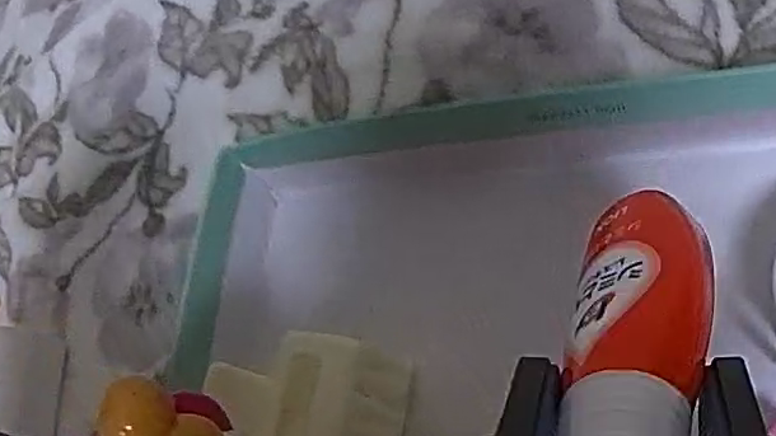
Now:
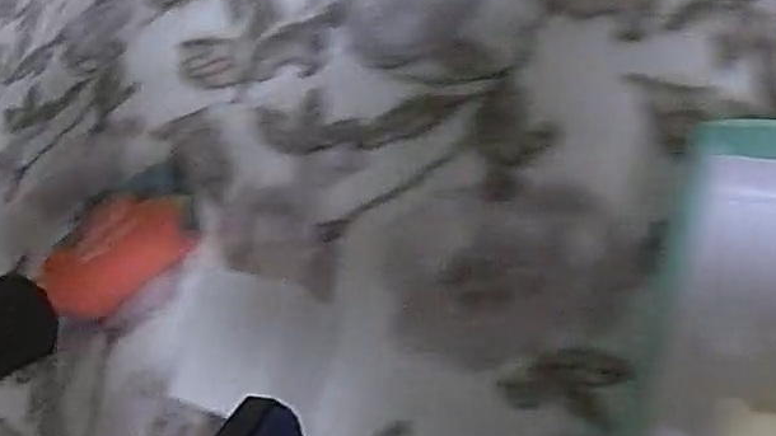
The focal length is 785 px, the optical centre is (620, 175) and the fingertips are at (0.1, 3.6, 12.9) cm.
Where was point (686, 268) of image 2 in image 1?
[217, 268]
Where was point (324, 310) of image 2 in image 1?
[62, 343]
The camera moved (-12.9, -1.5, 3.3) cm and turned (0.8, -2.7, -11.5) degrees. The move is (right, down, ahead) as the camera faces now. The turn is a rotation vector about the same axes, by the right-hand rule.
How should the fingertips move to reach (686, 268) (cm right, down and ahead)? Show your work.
Match in image 1: (217, 268)
Lens distortion: too large to triangulate
Depth by eye ≈ 18.4 cm
Right of the camera = (x - centre x) * depth / focal length = (686 - 620) * 18.4 / 785 = 1.5 cm
Down from the camera = (y - centre y) * depth / focal length = (268 - 175) * 18.4 / 785 = 2.2 cm
Offset = (right, down, depth) - fingertips = (1.5, 2.2, 18.4) - (0.1, 3.6, 12.9) = (1.4, -1.4, 5.5) cm
If I closed now, would that point be between the fingertips? no
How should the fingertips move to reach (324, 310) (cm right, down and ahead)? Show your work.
Match in image 1: (62, 343)
Lens distortion: too large to triangulate
Depth by eye ≈ 22.6 cm
Right of the camera ≈ -9.1 cm
Down from the camera ≈ 4.2 cm
Offset = (right, down, depth) - fingertips = (-9.1, 4.2, 22.6) - (0.1, 3.6, 12.9) = (-9.2, 0.6, 9.7) cm
If I closed now, would that point be between the fingertips? no
